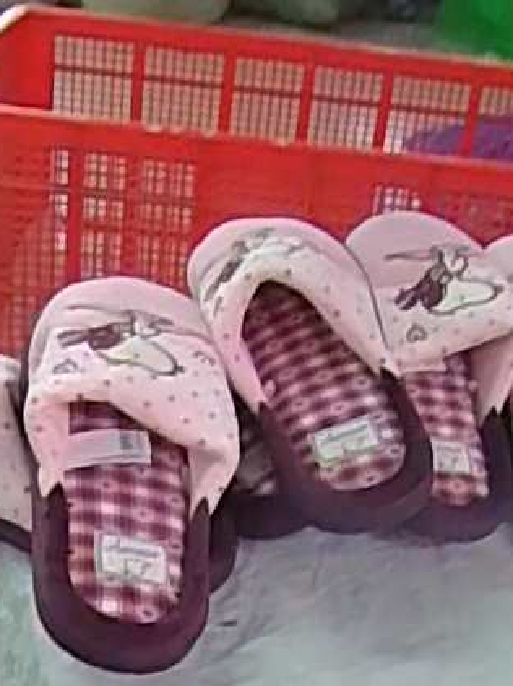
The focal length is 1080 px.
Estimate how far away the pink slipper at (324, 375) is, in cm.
59.4
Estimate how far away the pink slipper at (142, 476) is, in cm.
52.6
